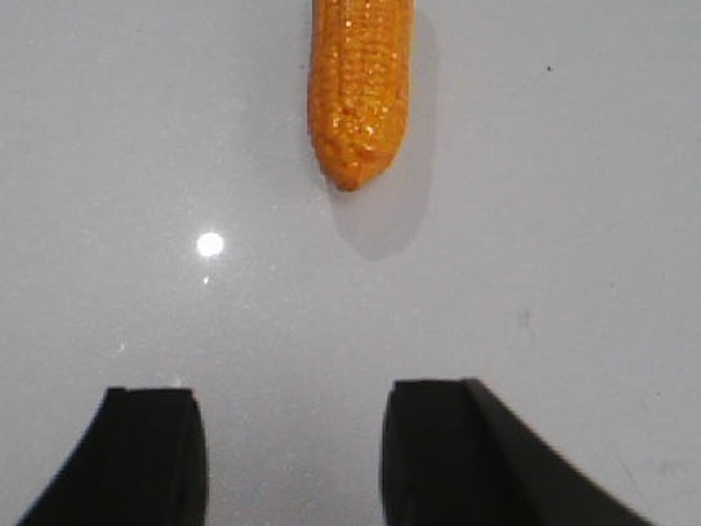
> How far is point [218, 342] from where the picture was taken?
11.3 inches
> quick q: point [185, 121] farther from cam than point [265, 448]?
yes
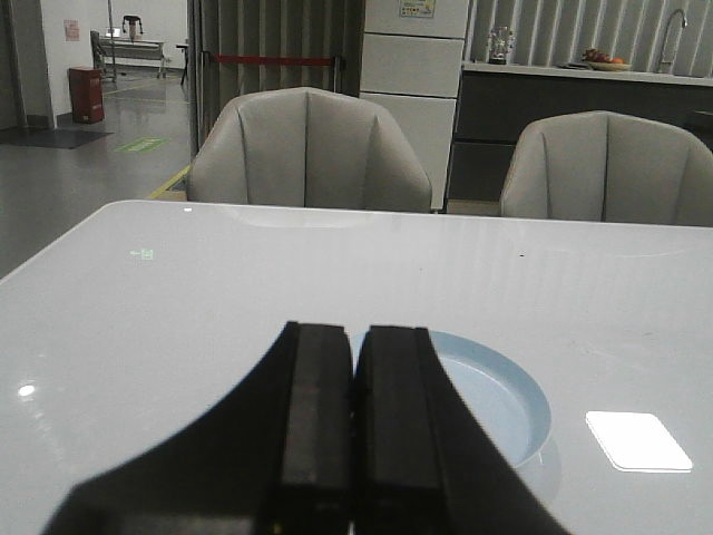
> How far is point [203, 245] from where the picture was taken?
29.1 inches
> quick q: point [250, 483] farther from cam than point [15, 478]?
no
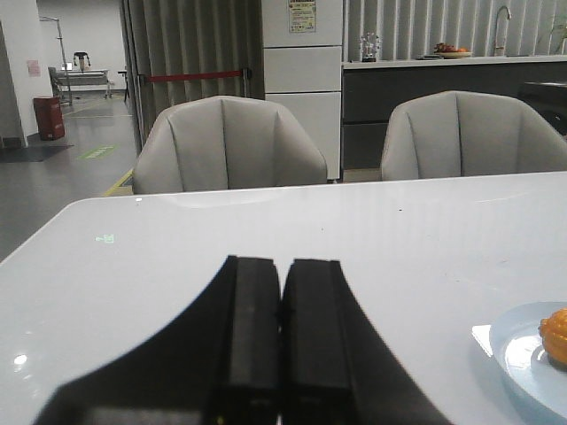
> How far is point [113, 284] from where the picture was taken?
22.0 inches
> quick q: point [180, 283] farther from cam than point [487, 213]?
no
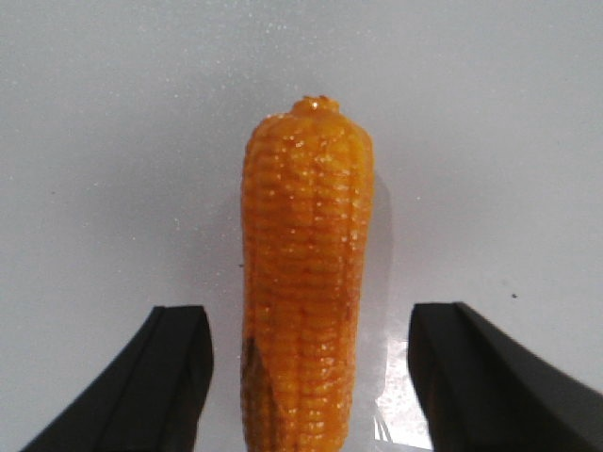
> How far is point [576, 54] from where the picture was taken?
6.9 inches
> quick q: point [257, 61] farther from cam than point [254, 270]?
yes
